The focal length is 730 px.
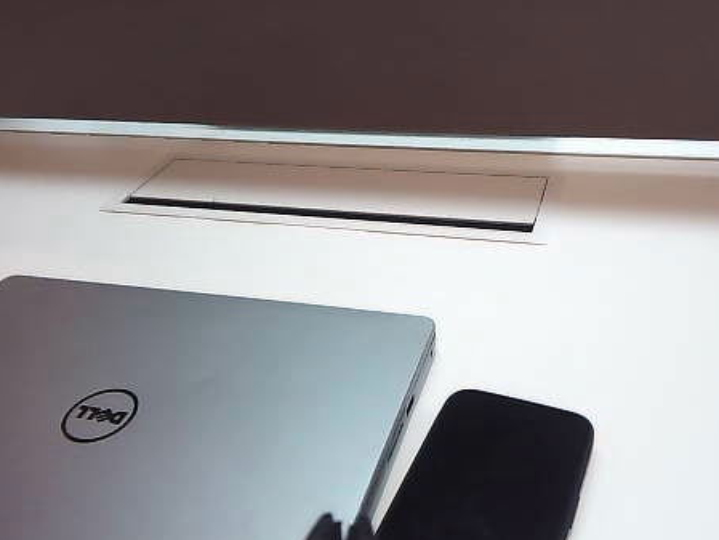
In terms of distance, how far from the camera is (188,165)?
73.5 centimetres

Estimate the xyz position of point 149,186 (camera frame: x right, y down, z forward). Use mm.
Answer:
(-197, -79, 706)

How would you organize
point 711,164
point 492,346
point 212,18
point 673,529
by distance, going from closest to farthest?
point 673,529
point 492,346
point 711,164
point 212,18

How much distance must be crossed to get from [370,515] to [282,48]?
0.463m

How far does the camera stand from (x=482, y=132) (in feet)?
2.156

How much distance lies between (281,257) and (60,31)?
37.2 centimetres

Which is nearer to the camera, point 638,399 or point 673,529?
point 673,529

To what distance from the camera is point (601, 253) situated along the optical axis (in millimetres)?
514

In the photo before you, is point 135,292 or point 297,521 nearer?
point 297,521

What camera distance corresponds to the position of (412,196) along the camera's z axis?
62.4cm

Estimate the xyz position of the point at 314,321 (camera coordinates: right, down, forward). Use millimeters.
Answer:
(-28, 32, 458)

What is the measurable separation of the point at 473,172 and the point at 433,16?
0.450 ft

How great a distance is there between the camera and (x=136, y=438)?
39.4cm

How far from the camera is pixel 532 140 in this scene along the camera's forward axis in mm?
673

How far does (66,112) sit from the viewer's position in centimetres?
81.6

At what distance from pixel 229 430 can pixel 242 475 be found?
0.033 metres

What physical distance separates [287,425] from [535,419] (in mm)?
130

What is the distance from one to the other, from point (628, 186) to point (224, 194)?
0.355m

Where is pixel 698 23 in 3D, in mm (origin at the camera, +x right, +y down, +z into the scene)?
(257, -187, 535)

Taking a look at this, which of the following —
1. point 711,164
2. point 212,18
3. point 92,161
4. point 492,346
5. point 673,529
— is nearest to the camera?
point 673,529

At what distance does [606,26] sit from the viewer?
560 millimetres

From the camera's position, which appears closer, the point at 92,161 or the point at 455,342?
the point at 455,342

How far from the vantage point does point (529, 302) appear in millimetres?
478
